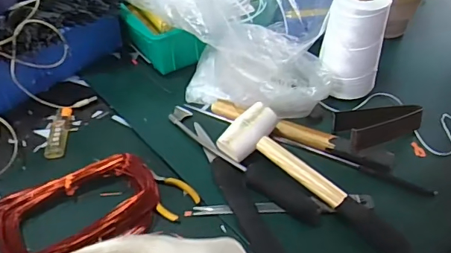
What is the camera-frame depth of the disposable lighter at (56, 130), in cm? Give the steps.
Edge pixels: (64, 106), (52, 159)
Physical span across the line of sight ≈ 7.2 cm
Apparent span = √((64 − 52)² + (159 − 106)²) = 54 px
Focal length ≈ 450 px
Depth = focal length × physical span / apparent span = 450 × 7.2 / 54 = 60.0 cm
